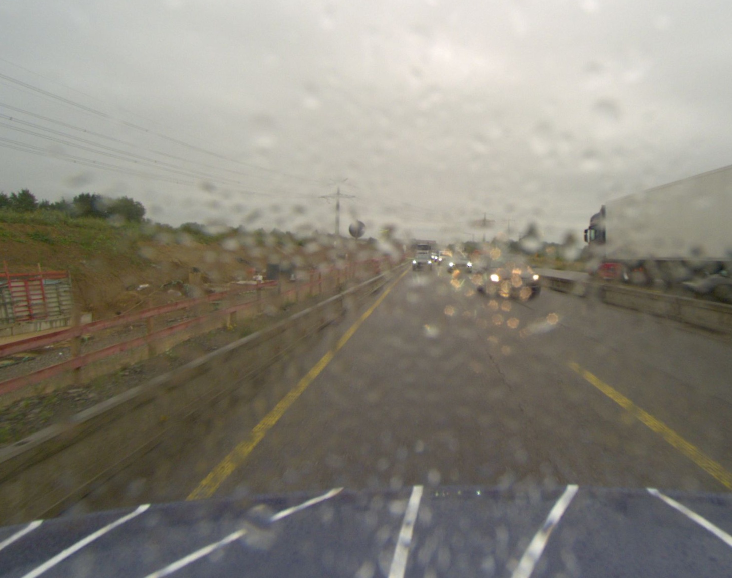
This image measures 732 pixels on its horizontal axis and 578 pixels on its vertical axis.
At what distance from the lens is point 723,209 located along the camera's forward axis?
12558mm

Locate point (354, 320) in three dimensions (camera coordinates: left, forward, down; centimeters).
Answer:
(17, 1167, 78)

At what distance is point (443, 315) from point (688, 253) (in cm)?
964

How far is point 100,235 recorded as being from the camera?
52.1 m

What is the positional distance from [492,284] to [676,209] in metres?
7.27

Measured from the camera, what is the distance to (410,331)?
9.74 metres

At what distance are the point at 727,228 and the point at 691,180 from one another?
8.52 feet

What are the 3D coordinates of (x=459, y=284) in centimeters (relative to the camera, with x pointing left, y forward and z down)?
(-485, 2264, -24)

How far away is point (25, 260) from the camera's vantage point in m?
40.6

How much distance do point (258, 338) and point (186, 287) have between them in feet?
141

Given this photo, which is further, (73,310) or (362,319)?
(73,310)

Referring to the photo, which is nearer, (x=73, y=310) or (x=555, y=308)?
(x=555, y=308)

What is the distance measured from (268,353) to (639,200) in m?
17.6

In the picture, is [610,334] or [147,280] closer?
[610,334]

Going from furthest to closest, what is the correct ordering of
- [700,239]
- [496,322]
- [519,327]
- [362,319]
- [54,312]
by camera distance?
[54,312] → [700,239] → [362,319] → [496,322] → [519,327]

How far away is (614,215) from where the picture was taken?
20632 millimetres

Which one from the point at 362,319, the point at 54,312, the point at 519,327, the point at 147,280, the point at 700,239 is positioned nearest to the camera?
the point at 519,327

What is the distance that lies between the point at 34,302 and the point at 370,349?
36341 mm

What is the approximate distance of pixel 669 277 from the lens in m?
16.9

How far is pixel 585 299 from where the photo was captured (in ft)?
45.2

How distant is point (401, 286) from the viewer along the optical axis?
22.2m

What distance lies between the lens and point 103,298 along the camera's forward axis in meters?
42.9

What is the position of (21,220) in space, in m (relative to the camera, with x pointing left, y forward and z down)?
(31.46, 46.50, -6.59)
